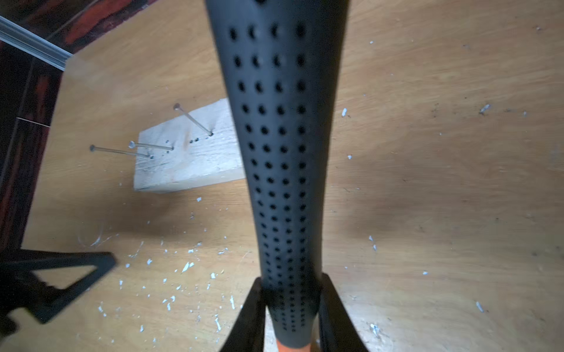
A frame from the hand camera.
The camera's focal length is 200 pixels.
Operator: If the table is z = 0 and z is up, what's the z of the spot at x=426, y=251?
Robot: 0 centimetres
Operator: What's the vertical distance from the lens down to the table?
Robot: 20 centimetres
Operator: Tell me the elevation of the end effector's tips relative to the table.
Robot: 10 centimetres
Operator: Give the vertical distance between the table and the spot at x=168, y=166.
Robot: 4 centimetres
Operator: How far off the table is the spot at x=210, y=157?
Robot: 4 centimetres
